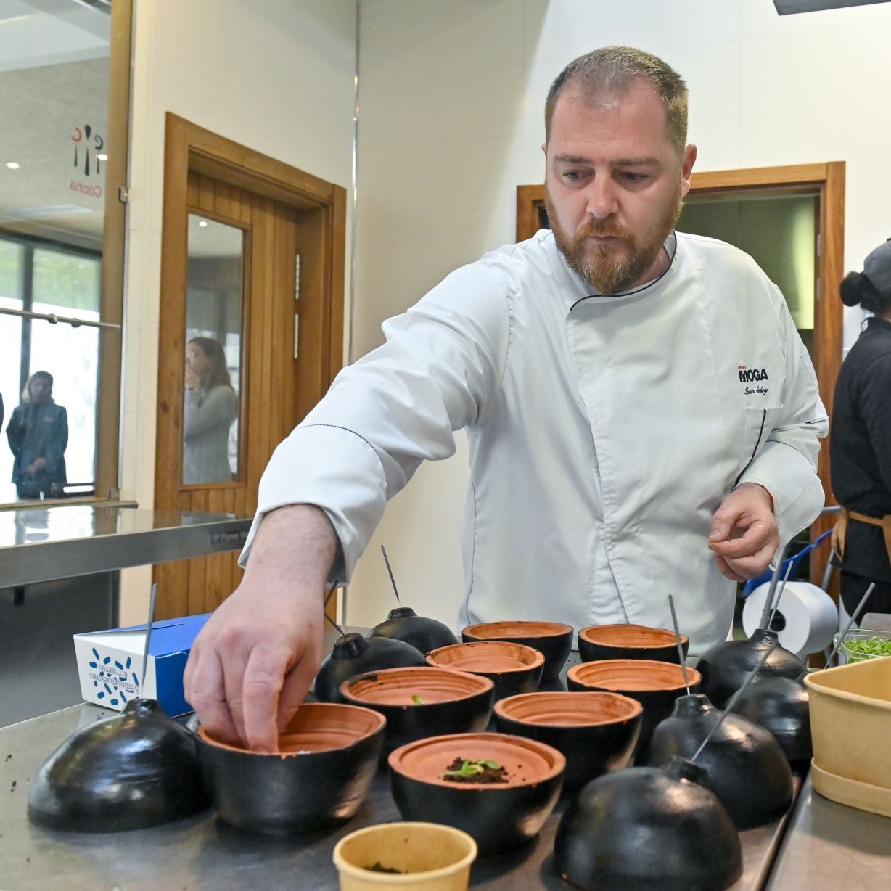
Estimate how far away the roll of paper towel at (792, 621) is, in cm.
191.5
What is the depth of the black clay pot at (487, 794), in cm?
67.2
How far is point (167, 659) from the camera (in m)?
1.072
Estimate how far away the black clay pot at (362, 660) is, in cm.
96.6
